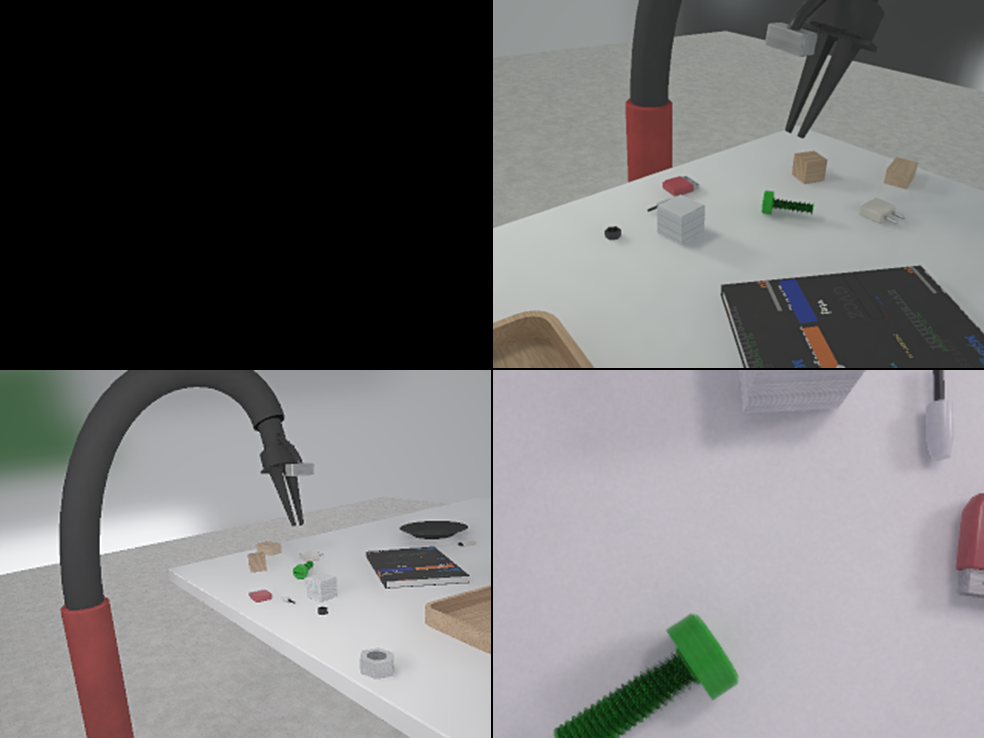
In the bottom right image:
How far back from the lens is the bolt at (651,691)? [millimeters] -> 176
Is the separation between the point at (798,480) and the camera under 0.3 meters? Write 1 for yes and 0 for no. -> 1
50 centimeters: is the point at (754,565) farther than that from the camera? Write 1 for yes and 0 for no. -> 0
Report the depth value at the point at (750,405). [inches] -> 8.3
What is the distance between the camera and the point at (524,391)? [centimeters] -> 21.0
